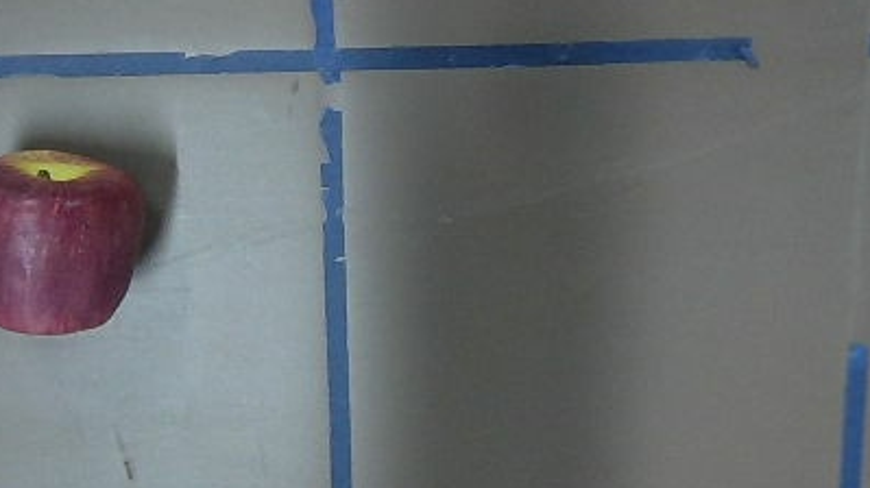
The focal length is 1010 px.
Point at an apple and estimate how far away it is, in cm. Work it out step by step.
Position in the image: (51, 221)
Opposite edges: (28, 331), (63, 154)
Apparent span = √((63 - 28)² + (331 - 154)²) = 180 px
Real span ≈ 7.7 cm
Depth = focal length × real span / apparent span = 1010 × 7.7 / 180 = 43.2 cm
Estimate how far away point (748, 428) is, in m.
0.474
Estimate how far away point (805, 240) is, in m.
0.456
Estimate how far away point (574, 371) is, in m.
0.472
